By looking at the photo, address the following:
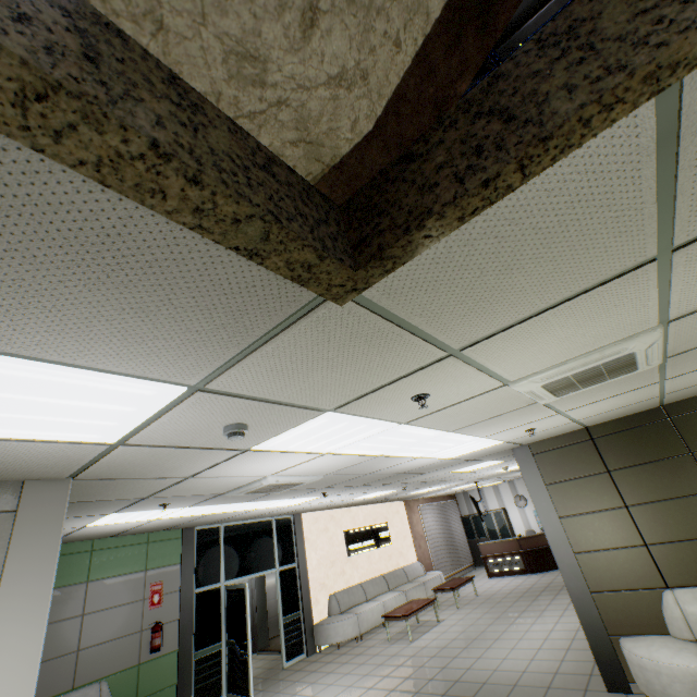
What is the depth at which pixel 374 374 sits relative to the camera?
2.06m

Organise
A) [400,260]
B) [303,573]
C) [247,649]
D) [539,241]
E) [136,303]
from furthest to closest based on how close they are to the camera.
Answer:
[303,573] > [247,649] > [539,241] > [136,303] > [400,260]

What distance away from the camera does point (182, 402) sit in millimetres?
1910

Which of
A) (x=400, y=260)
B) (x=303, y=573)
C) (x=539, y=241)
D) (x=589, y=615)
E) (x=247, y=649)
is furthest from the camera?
(x=303, y=573)

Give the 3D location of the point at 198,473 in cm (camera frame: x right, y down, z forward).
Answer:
(-150, 125, 349)

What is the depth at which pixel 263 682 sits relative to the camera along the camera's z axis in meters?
7.67

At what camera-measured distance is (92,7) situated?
27.1 inches

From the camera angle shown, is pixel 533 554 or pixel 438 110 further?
pixel 533 554

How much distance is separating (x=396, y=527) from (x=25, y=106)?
15175 mm

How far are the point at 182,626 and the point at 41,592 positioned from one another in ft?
20.6

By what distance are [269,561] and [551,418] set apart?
8.17 meters

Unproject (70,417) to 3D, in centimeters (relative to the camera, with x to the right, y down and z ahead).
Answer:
(-145, 36, 182)

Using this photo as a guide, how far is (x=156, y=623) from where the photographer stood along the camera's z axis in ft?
22.1

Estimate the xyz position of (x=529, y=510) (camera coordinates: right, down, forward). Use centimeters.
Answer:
(836, 745, 1606)

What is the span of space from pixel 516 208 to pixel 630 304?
1260mm

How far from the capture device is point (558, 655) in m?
6.06

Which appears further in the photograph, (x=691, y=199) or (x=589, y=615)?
(x=589, y=615)

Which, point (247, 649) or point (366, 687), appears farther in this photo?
point (247, 649)

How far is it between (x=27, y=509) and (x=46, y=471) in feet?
1.12

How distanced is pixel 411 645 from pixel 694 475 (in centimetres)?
691

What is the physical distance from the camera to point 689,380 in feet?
12.8

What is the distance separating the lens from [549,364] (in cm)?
249

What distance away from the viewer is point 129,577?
22.4 feet
